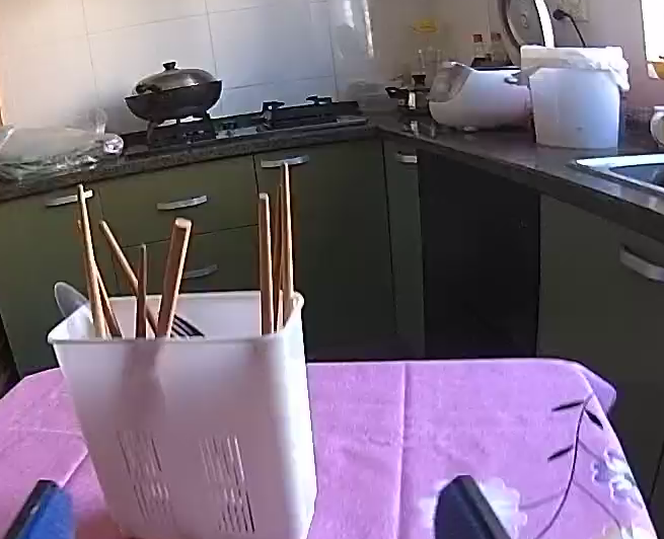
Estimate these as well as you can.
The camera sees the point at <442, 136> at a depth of 158 centimetres.
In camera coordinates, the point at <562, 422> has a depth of 48 centimetres.
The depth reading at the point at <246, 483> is 35 centimetres.
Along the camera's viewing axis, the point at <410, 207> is 178 centimetres out.
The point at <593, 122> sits 126 centimetres from the camera.
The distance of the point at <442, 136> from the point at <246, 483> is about 136 centimetres.
